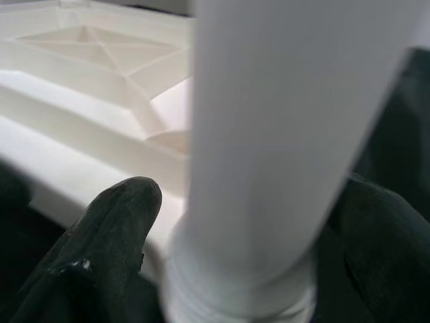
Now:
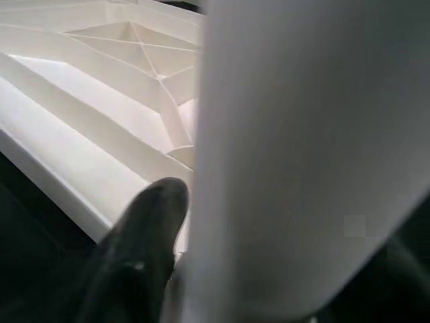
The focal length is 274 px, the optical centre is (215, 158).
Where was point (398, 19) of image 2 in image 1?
out of view
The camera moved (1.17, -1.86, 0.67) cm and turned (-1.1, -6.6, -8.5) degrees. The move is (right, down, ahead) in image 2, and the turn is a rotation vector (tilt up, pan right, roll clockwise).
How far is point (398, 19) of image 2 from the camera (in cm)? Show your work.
Match in image 1: out of view, so can't triangulate
Depth by eye: about 4.2 cm
